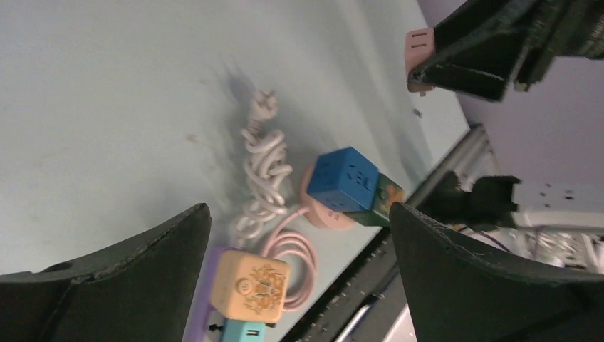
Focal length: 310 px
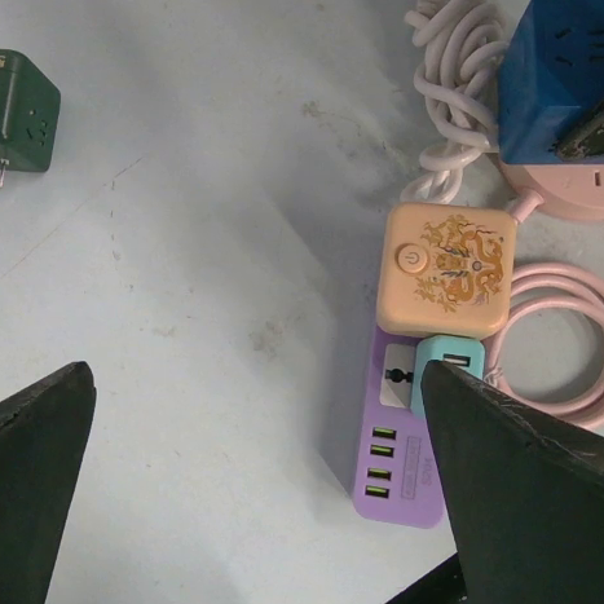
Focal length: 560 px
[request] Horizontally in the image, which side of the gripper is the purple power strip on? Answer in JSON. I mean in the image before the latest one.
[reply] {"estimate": "left"}
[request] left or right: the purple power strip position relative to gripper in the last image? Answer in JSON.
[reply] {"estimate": "right"}
